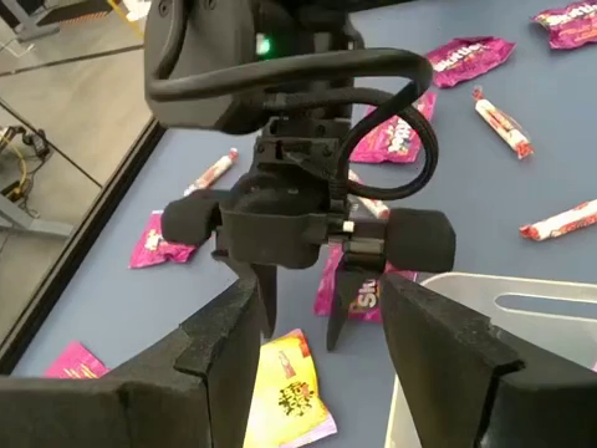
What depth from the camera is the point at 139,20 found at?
3.49 m

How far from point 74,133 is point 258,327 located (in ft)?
9.85

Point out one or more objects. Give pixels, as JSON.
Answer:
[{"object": "magenta packet", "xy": [363, 295]}]

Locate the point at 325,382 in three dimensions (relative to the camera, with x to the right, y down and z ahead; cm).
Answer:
(1.8, 10.9, 27.7)

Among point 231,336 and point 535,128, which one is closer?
point 231,336

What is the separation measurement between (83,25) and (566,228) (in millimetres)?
4908

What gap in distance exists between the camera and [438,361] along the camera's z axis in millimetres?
76

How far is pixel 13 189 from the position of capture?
90.81 inches

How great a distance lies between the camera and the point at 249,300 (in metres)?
0.09

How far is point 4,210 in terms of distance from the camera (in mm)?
1926

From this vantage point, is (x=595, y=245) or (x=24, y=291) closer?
(x=595, y=245)

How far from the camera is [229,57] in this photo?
6.25 inches

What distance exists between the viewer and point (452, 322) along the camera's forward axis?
0.08 metres

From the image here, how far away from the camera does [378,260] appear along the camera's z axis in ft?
0.79

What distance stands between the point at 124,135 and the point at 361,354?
7.997 feet

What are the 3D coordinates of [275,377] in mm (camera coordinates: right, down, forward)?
(-16, 107, 279)

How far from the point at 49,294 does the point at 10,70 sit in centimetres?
465.3

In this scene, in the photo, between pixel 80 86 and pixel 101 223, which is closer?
pixel 101 223
